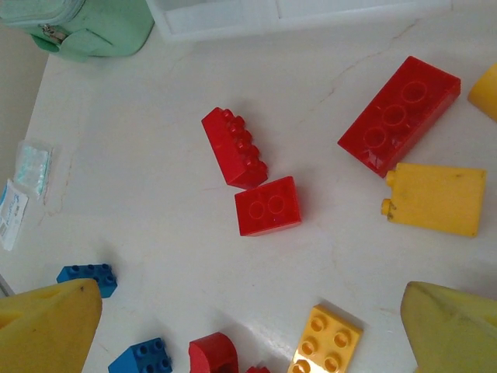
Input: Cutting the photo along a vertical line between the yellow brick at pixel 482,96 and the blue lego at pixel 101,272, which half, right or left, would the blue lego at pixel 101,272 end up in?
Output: Left
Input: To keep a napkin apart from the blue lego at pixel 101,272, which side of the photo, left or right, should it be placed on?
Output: Right
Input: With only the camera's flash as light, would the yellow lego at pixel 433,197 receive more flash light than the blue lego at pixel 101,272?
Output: Yes
